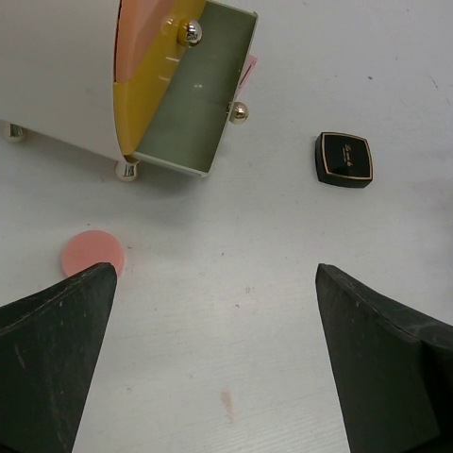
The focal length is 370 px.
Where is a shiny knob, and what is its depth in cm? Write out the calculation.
Pixel: (191, 32)
Opposite edges: (178, 33), (202, 33)
Apparent size = 202 - 178 = 24 px
Actual size ~ 2.0 cm
Depth = focal length * actual size / apparent size = 370 * 2.0 / 24 = 30.8 cm
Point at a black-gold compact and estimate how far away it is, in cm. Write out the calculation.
Pixel: (343, 160)
Opposite edges: (316, 159), (371, 159)
Apparent size = 371 - 316 = 55 px
Actual size ~ 7.0 cm
Depth = focal length * actual size / apparent size = 370 * 7.0 / 55 = 47.1 cm
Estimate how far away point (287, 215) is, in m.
0.421
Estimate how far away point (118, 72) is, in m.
0.228
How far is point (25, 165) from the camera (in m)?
0.381
